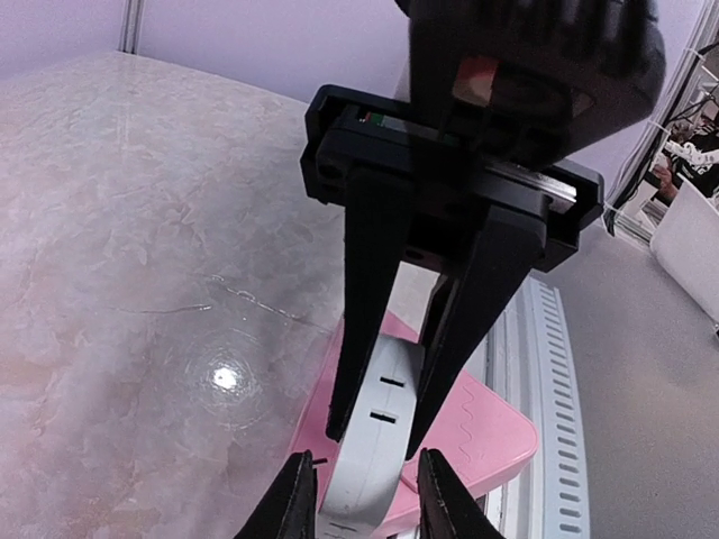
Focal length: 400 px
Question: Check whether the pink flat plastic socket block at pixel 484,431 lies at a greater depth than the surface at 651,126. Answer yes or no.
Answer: No

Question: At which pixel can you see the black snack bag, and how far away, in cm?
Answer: No black snack bag in view, so I can't say.

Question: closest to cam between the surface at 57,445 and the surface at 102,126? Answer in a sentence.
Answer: Depth-wise, of the surface at 57,445 and the surface at 102,126, the nearer is the surface at 57,445.

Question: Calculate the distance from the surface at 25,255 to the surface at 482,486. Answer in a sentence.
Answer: The distance separating the surface at 25,255 and the surface at 482,486 is roughly 31.3cm.

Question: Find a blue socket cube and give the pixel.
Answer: I don't see any blue socket cube in this image.

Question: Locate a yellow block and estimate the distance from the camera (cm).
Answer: I can't see the yellow block here.

